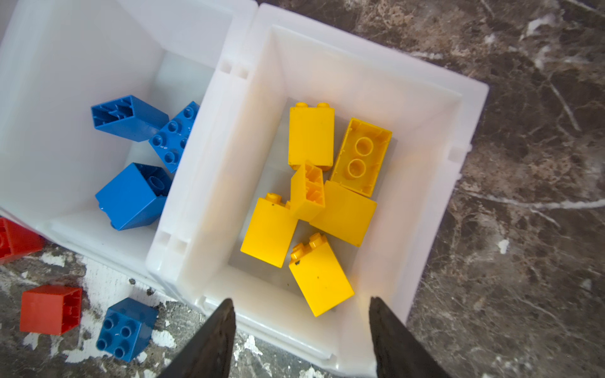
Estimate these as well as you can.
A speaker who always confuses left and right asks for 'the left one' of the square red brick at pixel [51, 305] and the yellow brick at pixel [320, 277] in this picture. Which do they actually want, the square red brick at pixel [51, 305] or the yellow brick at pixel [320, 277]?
The yellow brick

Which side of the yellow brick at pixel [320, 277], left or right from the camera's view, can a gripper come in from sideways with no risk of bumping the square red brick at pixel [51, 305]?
Right

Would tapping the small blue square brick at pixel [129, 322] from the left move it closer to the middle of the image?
Yes

